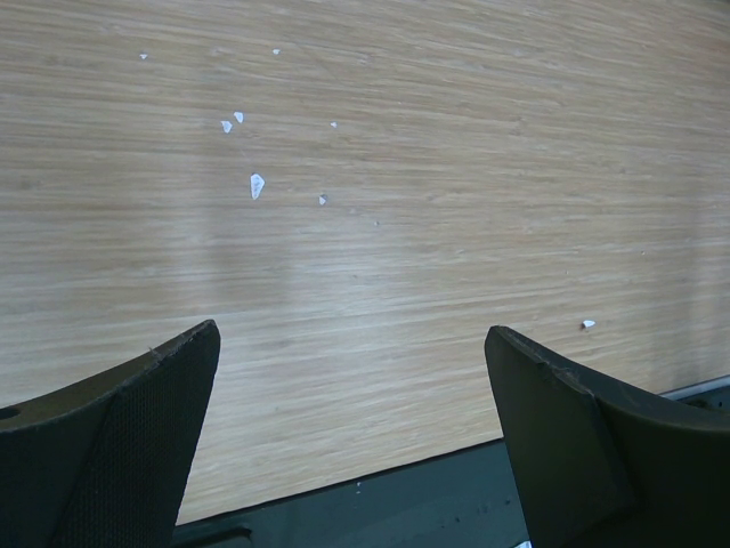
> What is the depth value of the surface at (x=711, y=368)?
approx. 21.4 in
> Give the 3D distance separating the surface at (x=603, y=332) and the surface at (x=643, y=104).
approx. 9.3 in
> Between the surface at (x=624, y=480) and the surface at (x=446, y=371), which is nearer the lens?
the surface at (x=624, y=480)
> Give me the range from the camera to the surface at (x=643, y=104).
approx. 17.8 in
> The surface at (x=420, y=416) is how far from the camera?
approx. 14.5 in
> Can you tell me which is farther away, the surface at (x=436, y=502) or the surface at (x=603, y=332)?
the surface at (x=603, y=332)
